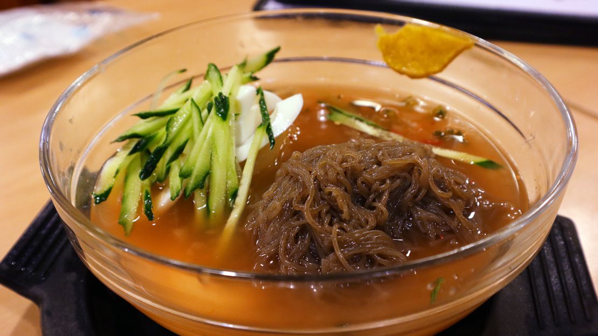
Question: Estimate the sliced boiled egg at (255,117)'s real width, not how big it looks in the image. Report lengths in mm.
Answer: The true width of the sliced boiled egg at (255,117) is 33 mm.

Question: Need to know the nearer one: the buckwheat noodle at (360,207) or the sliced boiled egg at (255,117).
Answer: Of the buckwheat noodle at (360,207) and the sliced boiled egg at (255,117), the lower depth value goes to the buckwheat noodle.

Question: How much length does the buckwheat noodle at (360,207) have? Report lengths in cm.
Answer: The length of the buckwheat noodle at (360,207) is about 8.2 cm.

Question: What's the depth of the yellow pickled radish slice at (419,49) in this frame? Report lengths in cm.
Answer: Along the camera's viewing axis, the yellow pickled radish slice at (419,49) is 29.7 cm out.

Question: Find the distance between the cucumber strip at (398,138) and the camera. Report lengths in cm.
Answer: The z-distance from the camera to the cucumber strip at (398,138) is 28.6 cm.

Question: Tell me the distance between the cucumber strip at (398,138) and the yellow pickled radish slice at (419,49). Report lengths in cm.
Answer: The distance from the cucumber strip at (398,138) to the yellow pickled radish slice at (419,49) is 4.3 cm.

